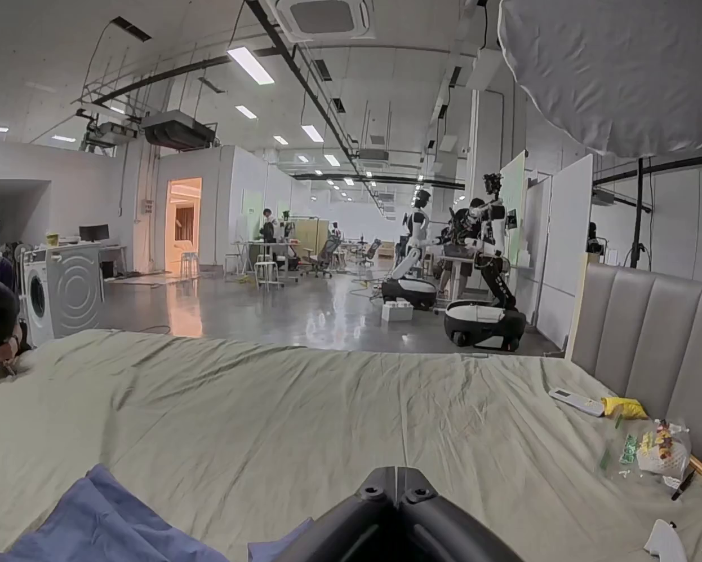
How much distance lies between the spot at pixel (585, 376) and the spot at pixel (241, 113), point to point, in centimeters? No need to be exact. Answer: Estimated: 840 centimeters.
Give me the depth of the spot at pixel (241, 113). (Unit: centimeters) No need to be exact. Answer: It's 704 centimeters away.
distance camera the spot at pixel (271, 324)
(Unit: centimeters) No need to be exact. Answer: I'd estimate 334 centimeters.
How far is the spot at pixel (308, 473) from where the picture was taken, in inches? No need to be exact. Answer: I'd estimate 17 inches.
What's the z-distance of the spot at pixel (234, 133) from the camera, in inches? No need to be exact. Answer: That's 283 inches.
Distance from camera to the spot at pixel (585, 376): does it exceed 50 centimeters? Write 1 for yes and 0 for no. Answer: 1
